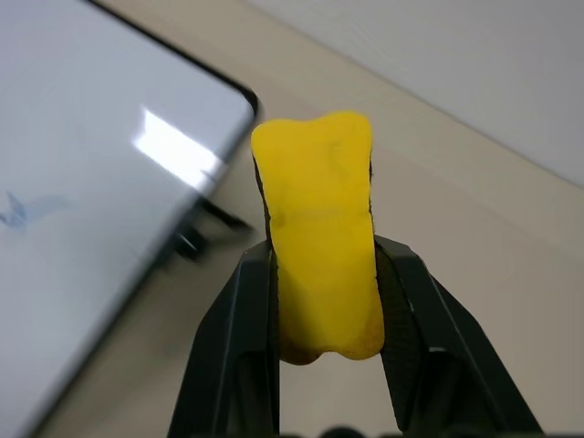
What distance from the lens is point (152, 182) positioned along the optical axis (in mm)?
176

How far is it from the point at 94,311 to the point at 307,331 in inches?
5.02

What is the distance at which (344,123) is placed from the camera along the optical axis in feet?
0.330

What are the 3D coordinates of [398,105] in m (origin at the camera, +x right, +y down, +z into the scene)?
(0.111, -0.114, 0.358)

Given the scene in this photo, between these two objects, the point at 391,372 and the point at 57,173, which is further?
the point at 57,173

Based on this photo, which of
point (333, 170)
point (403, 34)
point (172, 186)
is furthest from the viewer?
point (403, 34)

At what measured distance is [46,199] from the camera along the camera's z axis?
17.6 cm

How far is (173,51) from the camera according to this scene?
184mm

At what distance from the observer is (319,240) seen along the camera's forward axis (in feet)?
0.295

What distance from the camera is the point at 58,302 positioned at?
0.553 feet

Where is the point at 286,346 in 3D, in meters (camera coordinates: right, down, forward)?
(0.000, 0.030, 0.086)

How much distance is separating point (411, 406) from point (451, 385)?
0.42 inches

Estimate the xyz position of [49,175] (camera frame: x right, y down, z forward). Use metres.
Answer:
(-0.118, -0.022, 0.178)

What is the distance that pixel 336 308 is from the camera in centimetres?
8.5

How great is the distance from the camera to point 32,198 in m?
0.176

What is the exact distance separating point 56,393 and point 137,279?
6.2 centimetres

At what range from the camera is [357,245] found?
0.293ft

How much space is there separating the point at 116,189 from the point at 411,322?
15.7cm

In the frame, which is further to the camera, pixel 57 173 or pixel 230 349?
pixel 57 173

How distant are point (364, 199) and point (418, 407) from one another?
0.049m

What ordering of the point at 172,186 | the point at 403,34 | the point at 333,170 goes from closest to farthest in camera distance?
1. the point at 333,170
2. the point at 172,186
3. the point at 403,34

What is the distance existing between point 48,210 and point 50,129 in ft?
0.138

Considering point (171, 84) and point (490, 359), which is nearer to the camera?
point (490, 359)
